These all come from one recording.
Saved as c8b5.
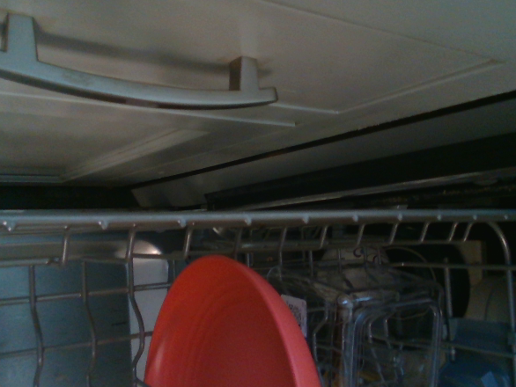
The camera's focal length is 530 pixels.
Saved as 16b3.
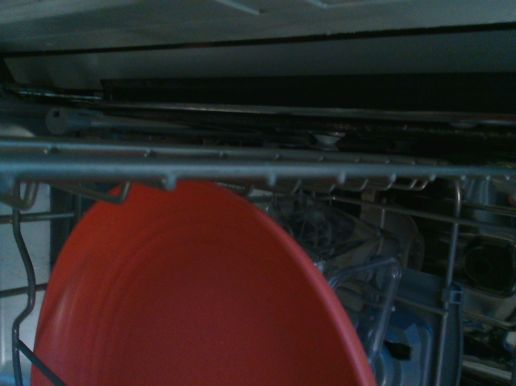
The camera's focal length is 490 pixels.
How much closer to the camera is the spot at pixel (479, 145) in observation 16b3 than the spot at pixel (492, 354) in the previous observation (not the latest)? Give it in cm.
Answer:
8.4 cm
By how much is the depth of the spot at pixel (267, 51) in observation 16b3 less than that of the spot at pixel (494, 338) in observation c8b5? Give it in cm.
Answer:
6.7 cm
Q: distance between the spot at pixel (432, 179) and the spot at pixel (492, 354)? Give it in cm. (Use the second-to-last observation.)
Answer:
14.8 cm
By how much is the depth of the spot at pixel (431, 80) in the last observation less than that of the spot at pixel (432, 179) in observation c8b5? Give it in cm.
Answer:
10.5 cm
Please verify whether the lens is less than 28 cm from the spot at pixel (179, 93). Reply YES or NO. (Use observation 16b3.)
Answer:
NO
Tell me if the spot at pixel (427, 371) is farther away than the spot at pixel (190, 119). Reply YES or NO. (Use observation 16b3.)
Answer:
NO
